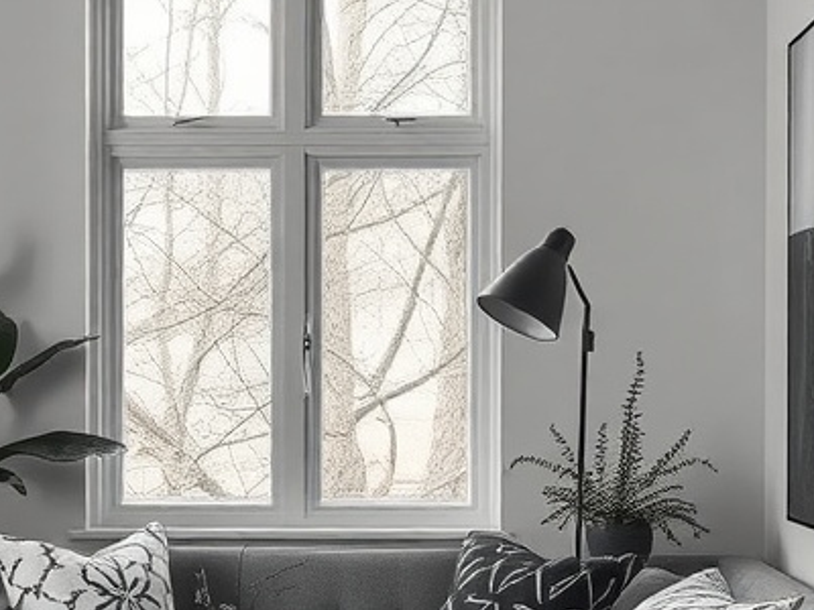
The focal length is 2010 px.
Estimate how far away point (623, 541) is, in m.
4.969
